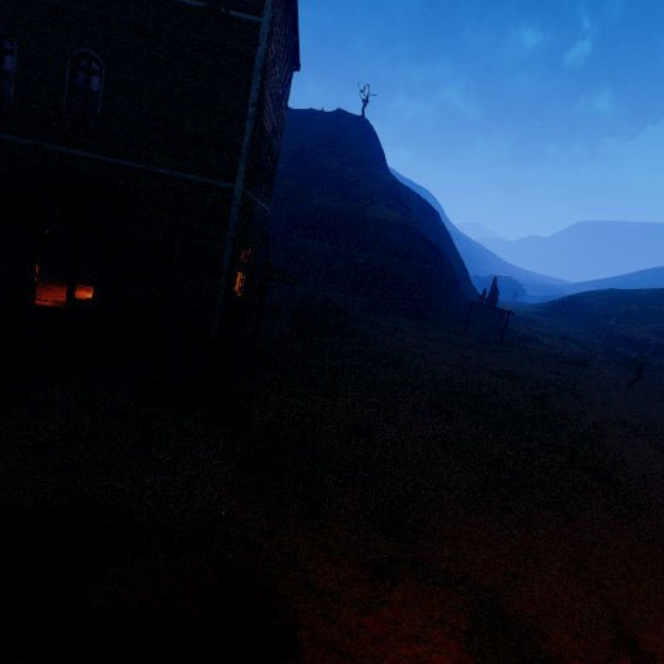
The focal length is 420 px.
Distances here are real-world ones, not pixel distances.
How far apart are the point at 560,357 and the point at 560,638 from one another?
24285mm

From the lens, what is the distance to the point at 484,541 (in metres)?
6.88

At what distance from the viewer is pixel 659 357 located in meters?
31.2

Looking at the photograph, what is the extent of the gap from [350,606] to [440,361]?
13969 millimetres

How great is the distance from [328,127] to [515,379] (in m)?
44.7

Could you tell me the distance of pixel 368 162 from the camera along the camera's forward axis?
49362 mm

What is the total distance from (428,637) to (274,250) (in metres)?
26.4

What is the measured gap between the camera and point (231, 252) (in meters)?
10.9

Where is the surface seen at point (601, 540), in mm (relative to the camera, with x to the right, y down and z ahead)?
(4821, 3688, 7605)

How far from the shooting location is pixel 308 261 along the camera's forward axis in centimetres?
2867

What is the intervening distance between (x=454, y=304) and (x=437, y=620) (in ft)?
100

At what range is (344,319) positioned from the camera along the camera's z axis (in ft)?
64.6

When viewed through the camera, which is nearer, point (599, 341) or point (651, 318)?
point (599, 341)

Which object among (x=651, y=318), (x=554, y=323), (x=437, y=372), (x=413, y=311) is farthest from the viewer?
(x=554, y=323)

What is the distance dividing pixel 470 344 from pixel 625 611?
19.0 metres

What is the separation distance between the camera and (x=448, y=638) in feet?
16.4

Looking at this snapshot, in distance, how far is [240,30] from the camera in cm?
970

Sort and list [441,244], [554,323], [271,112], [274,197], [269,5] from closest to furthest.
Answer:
[269,5] < [271,112] < [274,197] < [554,323] < [441,244]

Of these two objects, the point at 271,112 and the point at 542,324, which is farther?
the point at 542,324

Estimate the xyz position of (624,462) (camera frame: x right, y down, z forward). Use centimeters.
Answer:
(793, 348, 1137)

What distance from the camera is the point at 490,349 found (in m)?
23.9

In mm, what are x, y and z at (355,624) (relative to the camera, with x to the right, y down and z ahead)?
(276, 3305, 4948)
